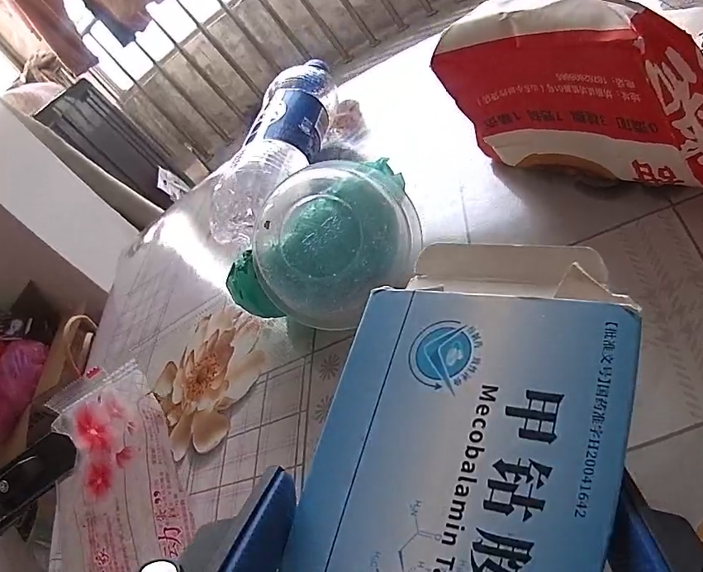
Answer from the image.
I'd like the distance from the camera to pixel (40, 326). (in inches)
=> 49.2in
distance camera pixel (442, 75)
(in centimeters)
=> 22.1cm
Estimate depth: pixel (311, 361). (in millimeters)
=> 273mm
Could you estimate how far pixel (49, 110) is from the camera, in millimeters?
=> 1458mm
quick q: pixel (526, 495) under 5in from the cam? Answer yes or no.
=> Yes
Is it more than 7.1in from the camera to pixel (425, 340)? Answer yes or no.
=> No
